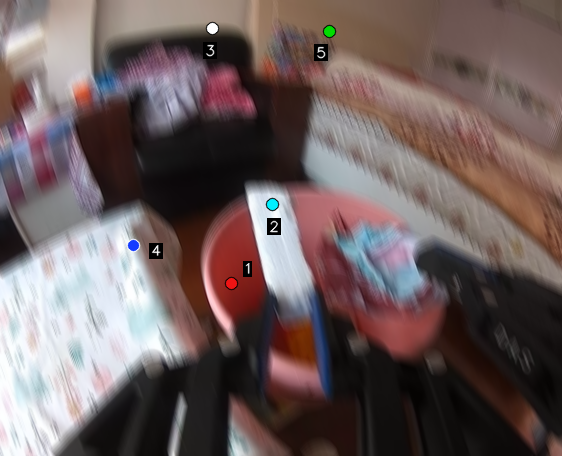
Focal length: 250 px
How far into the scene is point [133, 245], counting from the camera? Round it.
approximately 24 centimeters
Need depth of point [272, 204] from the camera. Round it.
approximately 17 centimeters
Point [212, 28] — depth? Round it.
approximately 110 centimeters
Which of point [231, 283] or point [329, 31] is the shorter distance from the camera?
point [231, 283]
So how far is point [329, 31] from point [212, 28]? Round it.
approximately 79 centimeters
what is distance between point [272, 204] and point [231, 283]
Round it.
approximately 10 centimeters
